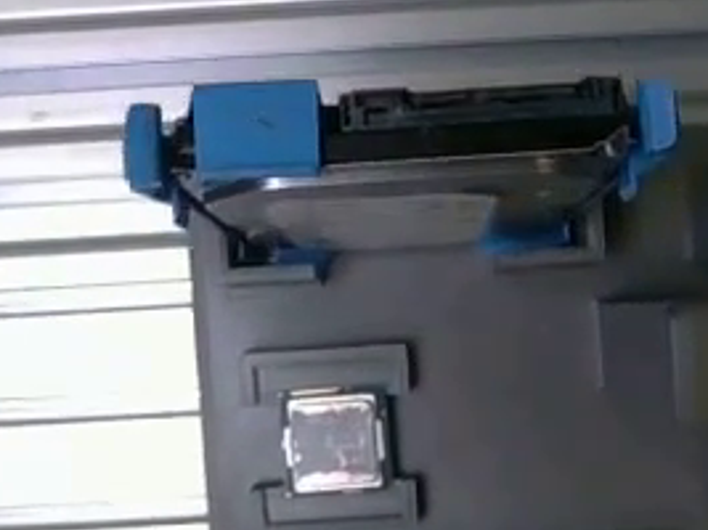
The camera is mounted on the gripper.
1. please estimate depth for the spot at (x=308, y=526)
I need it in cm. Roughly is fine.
36 cm.
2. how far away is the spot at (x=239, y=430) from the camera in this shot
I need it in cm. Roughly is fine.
37 cm.
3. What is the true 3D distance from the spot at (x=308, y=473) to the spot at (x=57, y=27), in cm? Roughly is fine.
18 cm.
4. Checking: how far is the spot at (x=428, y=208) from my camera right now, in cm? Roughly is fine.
27 cm.
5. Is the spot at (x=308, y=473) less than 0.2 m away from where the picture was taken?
No.
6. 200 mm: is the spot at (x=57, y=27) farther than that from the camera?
Yes.
